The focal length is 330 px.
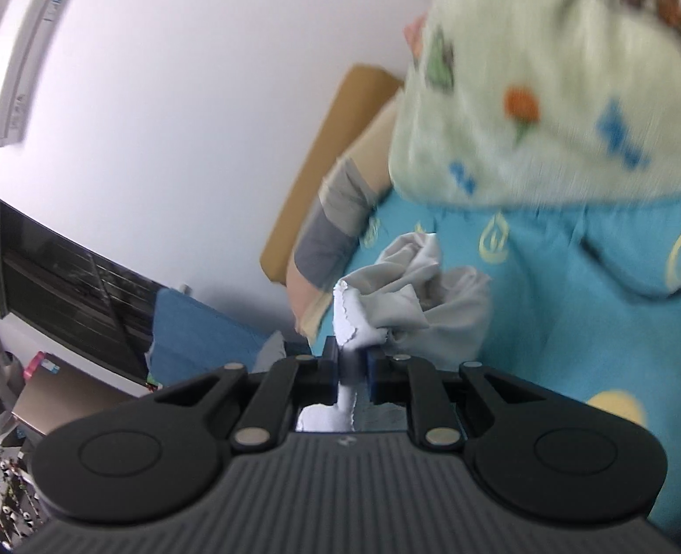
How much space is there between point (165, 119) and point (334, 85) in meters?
0.65

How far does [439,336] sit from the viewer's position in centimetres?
15.0

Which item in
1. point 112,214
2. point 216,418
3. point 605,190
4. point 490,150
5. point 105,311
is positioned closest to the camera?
point 216,418

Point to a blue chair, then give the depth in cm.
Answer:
(198, 330), 121.8 cm

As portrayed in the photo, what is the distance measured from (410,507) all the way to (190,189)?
1.30m

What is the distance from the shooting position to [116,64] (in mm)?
842

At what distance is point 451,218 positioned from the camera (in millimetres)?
495

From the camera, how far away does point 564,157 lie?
236 mm

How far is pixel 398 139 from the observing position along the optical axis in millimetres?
473

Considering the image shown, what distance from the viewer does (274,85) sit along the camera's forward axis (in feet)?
3.24

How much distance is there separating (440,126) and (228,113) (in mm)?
933

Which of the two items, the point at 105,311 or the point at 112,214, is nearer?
the point at 112,214

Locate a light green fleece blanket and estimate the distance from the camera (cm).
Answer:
(540,101), 21.9 cm

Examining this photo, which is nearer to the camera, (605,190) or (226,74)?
(605,190)

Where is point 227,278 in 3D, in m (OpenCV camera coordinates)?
(-0.482, 0.008, 1.337)

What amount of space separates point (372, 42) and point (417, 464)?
123.4cm

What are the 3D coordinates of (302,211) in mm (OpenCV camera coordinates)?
(-130, -219, 1079)

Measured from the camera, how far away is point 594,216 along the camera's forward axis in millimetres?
259

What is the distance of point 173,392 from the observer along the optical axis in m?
0.07
